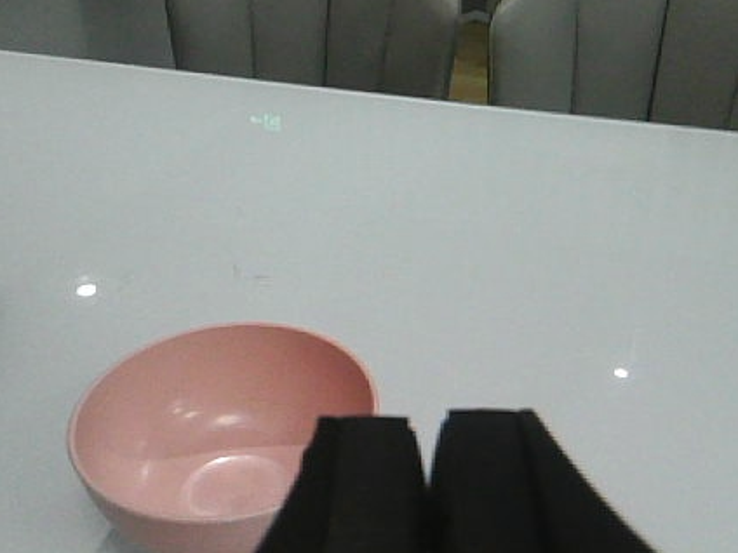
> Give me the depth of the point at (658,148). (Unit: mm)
795 millimeters
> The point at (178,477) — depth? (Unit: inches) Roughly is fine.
17 inches
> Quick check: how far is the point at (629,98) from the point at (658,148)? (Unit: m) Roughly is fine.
0.50 meters
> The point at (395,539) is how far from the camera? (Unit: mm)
88 millimeters
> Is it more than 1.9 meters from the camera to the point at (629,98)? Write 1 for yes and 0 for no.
0
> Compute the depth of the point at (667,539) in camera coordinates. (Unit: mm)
400 millimeters
